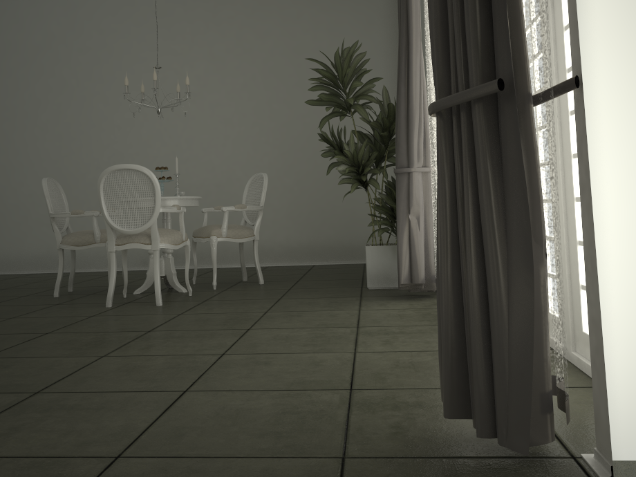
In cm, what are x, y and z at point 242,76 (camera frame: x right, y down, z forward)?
(-96, -207, 765)

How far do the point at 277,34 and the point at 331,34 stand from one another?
692 mm

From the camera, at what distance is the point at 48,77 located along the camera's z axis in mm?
7874

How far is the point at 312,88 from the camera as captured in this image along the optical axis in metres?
4.93

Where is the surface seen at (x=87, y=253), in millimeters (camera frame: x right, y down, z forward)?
(-2992, 190, 7929)

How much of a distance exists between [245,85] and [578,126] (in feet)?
21.4

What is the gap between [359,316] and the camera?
3.83 meters

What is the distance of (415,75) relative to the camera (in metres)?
3.96

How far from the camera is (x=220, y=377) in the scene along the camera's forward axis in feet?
8.23

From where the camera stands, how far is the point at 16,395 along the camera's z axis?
2.36 m

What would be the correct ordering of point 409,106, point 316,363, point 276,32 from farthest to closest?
1. point 276,32
2. point 409,106
3. point 316,363

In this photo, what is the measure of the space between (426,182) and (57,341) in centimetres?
263

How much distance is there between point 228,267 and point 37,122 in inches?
127

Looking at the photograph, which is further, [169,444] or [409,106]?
[409,106]

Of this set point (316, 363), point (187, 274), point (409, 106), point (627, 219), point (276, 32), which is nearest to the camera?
point (627, 219)

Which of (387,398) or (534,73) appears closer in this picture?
(534,73)

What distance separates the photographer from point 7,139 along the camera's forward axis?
7954mm

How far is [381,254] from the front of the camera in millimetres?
5076

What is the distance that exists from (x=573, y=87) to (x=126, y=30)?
24.2 ft

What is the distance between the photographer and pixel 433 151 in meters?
4.28

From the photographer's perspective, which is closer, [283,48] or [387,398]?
[387,398]

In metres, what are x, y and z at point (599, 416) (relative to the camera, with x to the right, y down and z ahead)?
(0.69, 0.43, 1.56)

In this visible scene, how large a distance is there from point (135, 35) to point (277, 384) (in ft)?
21.8
